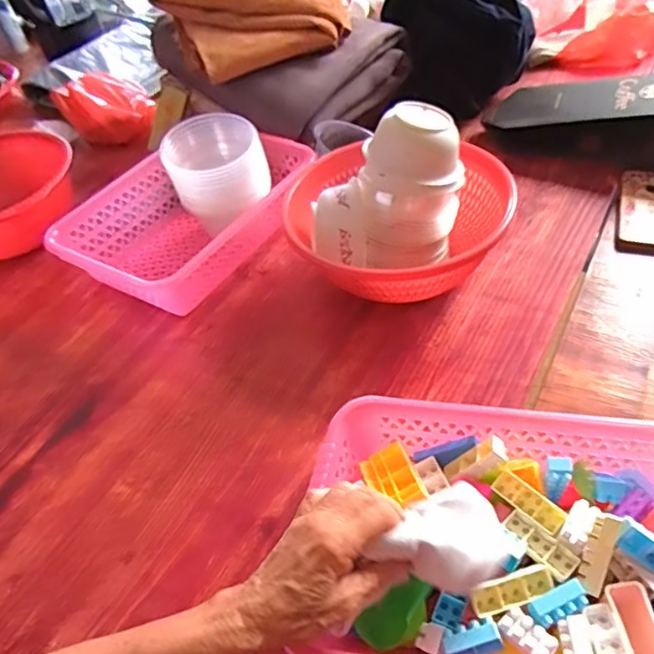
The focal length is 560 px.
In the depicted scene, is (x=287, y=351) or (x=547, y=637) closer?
(x=547, y=637)

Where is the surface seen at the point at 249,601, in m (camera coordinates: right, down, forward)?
(-0.048, 0.171, 0.340)

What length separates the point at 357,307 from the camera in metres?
0.673

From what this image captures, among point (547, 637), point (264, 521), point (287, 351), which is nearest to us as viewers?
point (547, 637)

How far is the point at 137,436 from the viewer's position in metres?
0.598

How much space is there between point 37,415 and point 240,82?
0.525m

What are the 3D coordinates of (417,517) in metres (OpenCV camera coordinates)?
(0.064, 0.136, 0.383)

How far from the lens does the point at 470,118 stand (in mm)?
911

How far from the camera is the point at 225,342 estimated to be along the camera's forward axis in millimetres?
671

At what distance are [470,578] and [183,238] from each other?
0.629 meters

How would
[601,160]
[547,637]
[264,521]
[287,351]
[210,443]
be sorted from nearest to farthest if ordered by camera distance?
[547,637]
[264,521]
[210,443]
[287,351]
[601,160]

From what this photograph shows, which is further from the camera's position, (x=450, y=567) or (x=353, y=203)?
(x=353, y=203)

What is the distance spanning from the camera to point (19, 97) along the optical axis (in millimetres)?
1236

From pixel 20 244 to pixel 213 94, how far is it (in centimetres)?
34.1

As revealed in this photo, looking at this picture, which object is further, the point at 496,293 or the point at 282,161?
the point at 282,161

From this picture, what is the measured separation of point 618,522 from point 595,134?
1.975 feet

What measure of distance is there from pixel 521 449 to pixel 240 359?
32.8 centimetres

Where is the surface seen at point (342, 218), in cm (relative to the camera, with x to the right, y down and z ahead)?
(1.9, -11.4, 62.1)

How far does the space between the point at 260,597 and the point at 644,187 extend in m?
0.704

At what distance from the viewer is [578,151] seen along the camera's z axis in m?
0.806

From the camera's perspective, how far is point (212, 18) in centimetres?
86.9

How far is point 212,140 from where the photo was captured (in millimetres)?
768

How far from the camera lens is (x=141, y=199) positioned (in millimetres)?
824
